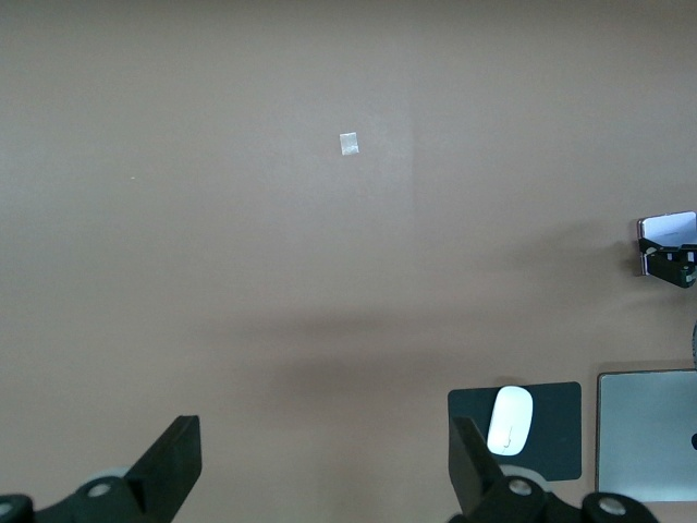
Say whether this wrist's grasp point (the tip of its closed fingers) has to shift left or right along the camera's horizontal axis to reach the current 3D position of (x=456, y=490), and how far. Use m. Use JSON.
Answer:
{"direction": "right", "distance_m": 0.045}

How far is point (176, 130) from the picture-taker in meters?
0.61

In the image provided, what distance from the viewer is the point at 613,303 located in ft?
2.08

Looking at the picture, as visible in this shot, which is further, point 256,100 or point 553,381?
point 553,381

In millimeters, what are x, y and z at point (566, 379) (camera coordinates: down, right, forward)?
(176, 333, 649)

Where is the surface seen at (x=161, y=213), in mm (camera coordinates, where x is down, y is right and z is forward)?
(-80, -284, 628)

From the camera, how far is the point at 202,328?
64.8cm

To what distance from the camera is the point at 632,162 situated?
609 mm

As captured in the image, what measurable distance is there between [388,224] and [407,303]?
12.2 cm

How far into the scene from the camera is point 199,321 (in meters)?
0.65

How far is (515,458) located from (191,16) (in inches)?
32.31

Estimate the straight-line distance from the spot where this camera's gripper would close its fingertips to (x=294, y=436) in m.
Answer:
0.55

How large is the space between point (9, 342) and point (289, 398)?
1.464 feet

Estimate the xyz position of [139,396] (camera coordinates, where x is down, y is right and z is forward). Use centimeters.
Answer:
(20.5, -33.5, 66.2)

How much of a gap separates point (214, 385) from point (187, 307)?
0.420 ft

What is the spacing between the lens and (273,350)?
2.132ft

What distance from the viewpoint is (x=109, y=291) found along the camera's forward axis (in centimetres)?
64.3

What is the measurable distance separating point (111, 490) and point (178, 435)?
3.0cm

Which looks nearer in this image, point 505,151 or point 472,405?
point 505,151

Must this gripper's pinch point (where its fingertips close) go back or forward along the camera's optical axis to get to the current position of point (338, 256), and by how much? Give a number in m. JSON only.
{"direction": "forward", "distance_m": 0.468}

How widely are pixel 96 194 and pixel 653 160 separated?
82.2 centimetres

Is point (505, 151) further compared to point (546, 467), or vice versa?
point (546, 467)

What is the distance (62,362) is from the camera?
657 mm

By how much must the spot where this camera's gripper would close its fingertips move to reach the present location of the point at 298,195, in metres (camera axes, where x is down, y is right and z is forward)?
(-0.166, -0.068, 0.458)

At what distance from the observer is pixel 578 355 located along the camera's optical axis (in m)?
0.64
